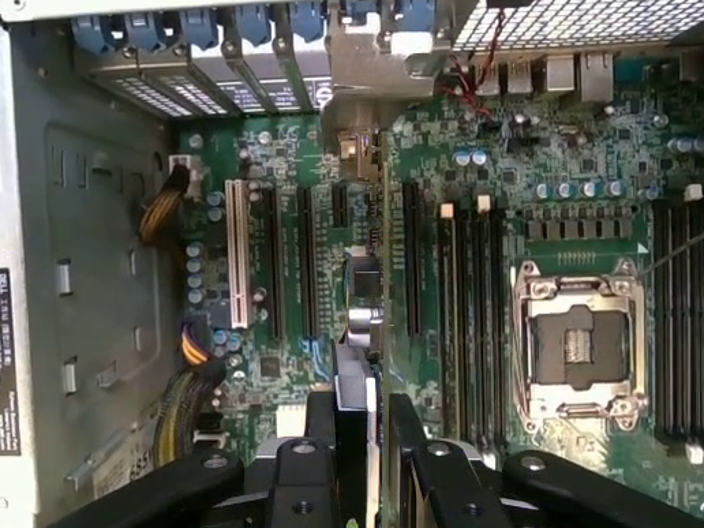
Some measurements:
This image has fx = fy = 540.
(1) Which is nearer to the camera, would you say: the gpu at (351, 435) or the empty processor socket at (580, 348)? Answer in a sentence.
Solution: Between the gpu at (351, 435) and the empty processor socket at (580, 348), the one closer to the camera is the gpu.
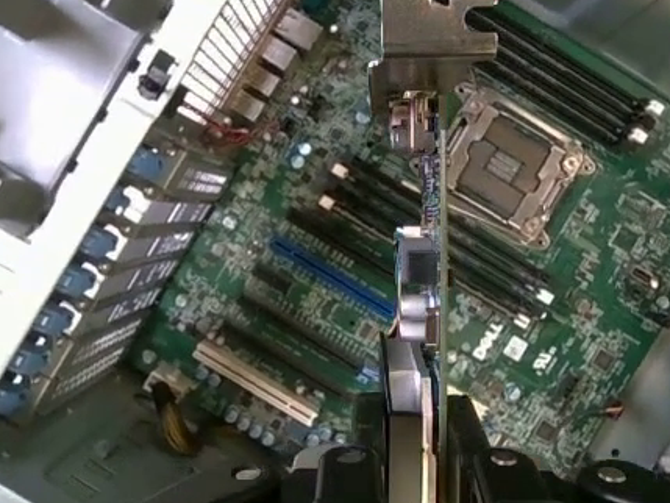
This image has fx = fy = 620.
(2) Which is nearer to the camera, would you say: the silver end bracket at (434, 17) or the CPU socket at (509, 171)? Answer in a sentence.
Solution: Between the silver end bracket at (434, 17) and the CPU socket at (509, 171), the one closer to the camera is the silver end bracket.
